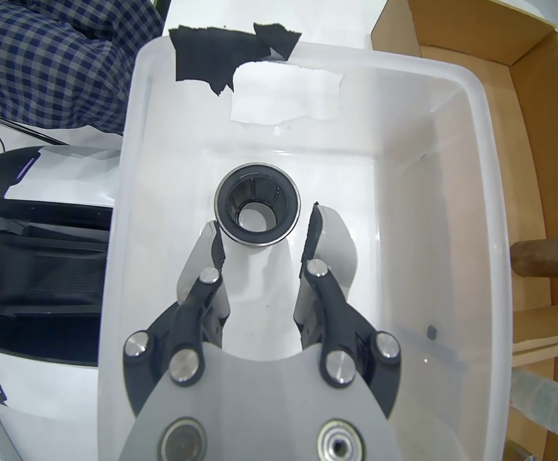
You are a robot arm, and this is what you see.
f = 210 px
(1) Depth of the spot at (185,181) from the viewer? (Unit: m) Answer in a sentence.
Solution: It's roughly 0.190 m from the lens.
(2) How far apart, point to point, are the spot at (280,233) and the spot at (433,172)? (Unit: m) Tell me briefly.
Solution: Estimated: 0.118 m.
(3) What's the front-to-back distance from the spot at (280,233) to the spot at (87,351), relative to the camera? (Unit: m) Tell me briefly.
Solution: Approximately 0.278 m.
